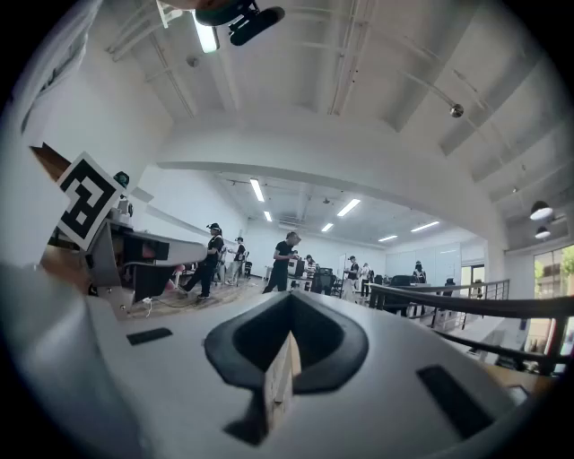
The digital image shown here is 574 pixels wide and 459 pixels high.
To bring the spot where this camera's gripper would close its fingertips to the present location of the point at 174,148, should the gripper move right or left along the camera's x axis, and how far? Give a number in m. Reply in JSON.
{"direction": "left", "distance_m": 1.932}

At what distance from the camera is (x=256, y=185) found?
310.1cm

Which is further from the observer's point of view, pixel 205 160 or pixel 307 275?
pixel 307 275

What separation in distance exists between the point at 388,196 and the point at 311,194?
2.861 metres

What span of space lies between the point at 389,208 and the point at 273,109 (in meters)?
4.412

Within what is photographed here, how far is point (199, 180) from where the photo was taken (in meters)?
2.911

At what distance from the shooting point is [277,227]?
208.55 inches

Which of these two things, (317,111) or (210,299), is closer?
(317,111)

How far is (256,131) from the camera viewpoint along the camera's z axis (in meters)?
1.676

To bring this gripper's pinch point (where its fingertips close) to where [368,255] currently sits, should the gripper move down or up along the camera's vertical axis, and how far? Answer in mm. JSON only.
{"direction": "down", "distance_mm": 1175}

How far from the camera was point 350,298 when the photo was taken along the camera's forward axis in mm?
4243

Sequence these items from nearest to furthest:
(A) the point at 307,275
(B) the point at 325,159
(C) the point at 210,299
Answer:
(B) the point at 325,159
(C) the point at 210,299
(A) the point at 307,275

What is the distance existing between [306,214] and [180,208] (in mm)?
4247

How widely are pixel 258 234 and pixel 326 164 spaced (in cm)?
420.7

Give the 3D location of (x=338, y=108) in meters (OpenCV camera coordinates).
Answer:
(0.736, -1.801, 1.623)

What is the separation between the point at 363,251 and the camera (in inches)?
201.80

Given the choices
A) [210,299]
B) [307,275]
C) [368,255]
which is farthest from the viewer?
[368,255]

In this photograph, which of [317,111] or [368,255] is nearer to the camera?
[317,111]

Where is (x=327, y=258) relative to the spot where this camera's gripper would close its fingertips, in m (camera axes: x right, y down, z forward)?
(1.466, 1.216, 5.000)

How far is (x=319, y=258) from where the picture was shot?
5118mm

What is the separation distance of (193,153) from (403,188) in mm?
3041

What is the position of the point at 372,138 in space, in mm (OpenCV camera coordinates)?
(1253, -1341, 1665)

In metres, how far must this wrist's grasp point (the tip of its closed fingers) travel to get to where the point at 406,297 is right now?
1.271

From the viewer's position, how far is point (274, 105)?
5.925 feet

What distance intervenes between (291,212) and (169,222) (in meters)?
4.265

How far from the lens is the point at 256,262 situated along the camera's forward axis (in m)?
4.986

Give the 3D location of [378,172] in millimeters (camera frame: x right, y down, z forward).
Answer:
(1157, -711, 1540)
